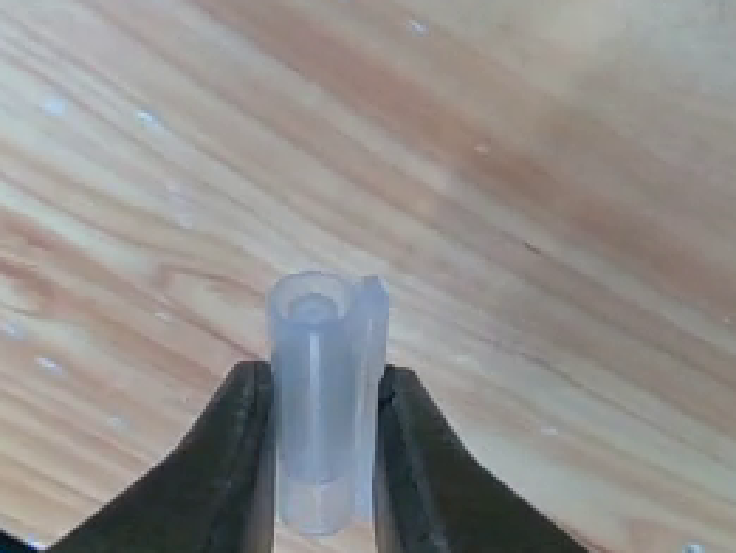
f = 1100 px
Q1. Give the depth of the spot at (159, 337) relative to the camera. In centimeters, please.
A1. 20.7 centimeters.

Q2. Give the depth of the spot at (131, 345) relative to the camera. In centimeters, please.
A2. 20.9 centimeters.

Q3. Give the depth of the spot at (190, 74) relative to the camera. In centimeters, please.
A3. 18.5 centimeters.

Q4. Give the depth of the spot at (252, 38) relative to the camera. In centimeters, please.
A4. 18.1 centimeters.

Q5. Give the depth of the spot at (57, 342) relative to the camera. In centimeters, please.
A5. 21.0 centimeters.

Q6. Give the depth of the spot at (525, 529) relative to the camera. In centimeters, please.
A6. 9.2 centimeters.

